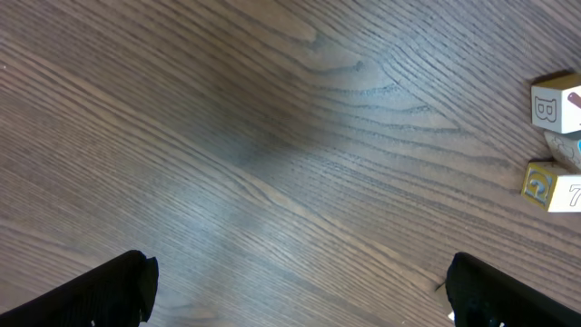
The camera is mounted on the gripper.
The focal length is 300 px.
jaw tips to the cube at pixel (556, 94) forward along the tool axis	12.4 cm.
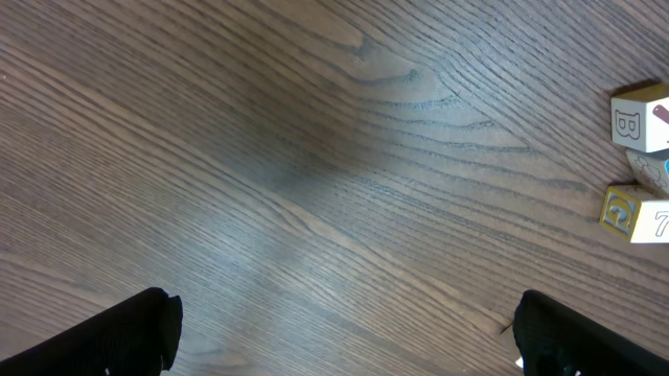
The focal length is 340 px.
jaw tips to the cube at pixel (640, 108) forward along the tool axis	12.3 cm.
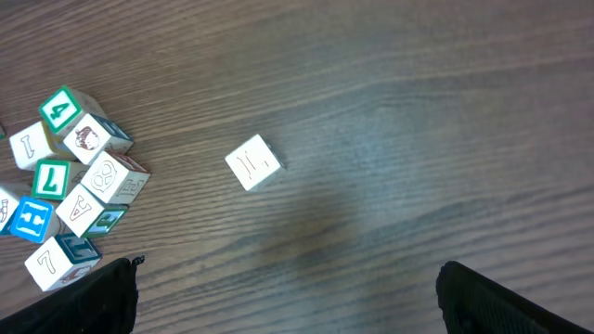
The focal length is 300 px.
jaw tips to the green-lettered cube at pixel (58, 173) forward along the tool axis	13.5 cm.
